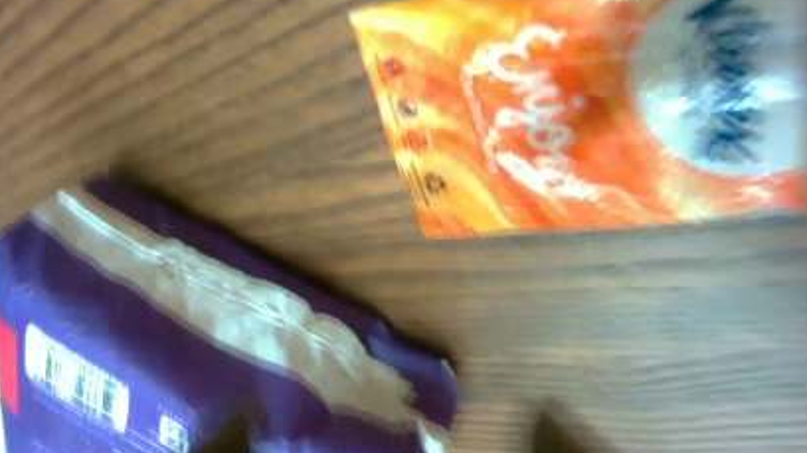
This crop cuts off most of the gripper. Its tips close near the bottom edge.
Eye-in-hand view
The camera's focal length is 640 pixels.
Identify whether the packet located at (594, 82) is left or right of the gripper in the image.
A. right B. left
A.

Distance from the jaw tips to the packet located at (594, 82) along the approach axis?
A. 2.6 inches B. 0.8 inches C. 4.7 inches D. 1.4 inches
D.

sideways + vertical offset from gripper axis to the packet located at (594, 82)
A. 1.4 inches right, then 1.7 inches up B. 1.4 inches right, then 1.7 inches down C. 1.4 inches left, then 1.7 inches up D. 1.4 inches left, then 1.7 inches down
A.

